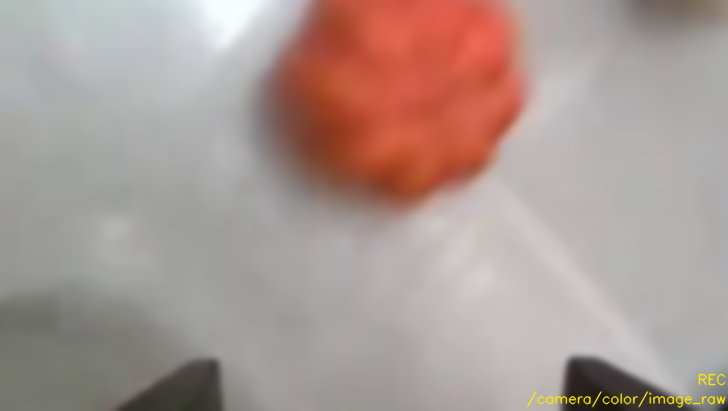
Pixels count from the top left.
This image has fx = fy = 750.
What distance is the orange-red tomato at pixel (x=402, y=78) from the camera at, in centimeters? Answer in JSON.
{"value_cm": 25.0}
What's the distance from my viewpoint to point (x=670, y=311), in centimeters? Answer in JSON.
{"value_cm": 34.0}
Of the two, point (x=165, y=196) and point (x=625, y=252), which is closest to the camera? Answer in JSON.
{"value": "point (x=165, y=196)"}
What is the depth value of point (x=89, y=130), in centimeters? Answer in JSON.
{"value_cm": 26.6}
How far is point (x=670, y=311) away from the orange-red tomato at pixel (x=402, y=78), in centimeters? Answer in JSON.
{"value_cm": 17.6}
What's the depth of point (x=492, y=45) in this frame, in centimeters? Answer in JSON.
{"value_cm": 26.0}
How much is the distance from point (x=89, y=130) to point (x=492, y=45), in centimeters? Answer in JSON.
{"value_cm": 14.2}
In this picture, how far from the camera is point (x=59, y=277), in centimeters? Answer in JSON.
{"value_cm": 26.9}
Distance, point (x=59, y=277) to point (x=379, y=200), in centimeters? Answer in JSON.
{"value_cm": 12.3}
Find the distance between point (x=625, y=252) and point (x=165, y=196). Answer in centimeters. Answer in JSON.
{"value_cm": 19.3}
